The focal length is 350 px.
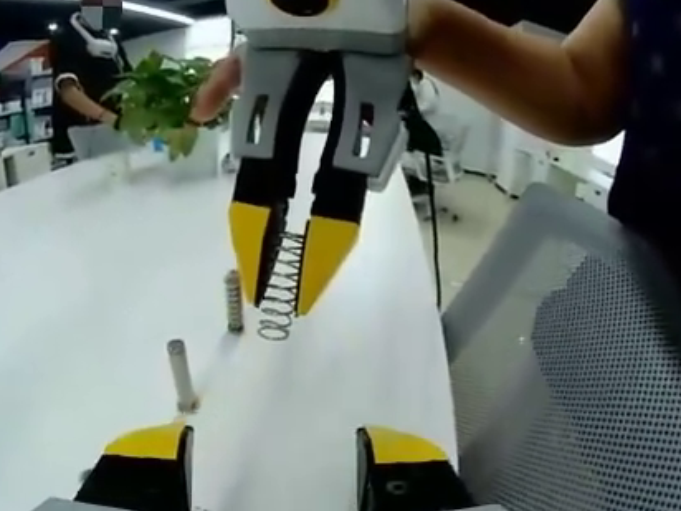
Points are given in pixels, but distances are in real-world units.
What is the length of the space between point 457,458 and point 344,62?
0.807 ft

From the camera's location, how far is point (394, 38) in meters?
0.13

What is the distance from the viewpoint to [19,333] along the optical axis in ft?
0.75

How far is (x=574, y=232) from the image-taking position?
239mm

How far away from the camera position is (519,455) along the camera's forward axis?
0.19 metres

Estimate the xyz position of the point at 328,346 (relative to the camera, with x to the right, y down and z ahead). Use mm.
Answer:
(-10, 78, 293)

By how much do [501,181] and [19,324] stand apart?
4997 mm

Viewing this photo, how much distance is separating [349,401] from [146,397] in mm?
150

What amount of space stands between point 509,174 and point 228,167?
4.26m

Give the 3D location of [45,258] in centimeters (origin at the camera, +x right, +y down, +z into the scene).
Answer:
(-41.4, 0.2, 36.5)

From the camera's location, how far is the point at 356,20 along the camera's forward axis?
0.399ft

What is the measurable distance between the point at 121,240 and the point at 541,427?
0.54m

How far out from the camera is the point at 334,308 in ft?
1.14

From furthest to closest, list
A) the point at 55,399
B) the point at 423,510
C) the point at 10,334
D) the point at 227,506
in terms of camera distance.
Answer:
the point at 10,334 > the point at 55,399 > the point at 227,506 > the point at 423,510

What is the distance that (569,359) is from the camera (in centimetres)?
19.6

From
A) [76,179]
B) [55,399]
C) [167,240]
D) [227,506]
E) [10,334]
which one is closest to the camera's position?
[227,506]

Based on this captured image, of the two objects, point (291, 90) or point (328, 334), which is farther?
point (328, 334)

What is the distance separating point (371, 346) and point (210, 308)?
158mm

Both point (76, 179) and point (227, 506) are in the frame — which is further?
point (76, 179)

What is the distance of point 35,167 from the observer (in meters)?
2.00

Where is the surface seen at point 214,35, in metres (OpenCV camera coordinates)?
(-1.827, -3.492, 4.434)

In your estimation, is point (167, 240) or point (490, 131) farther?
point (490, 131)

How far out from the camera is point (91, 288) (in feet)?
1.06
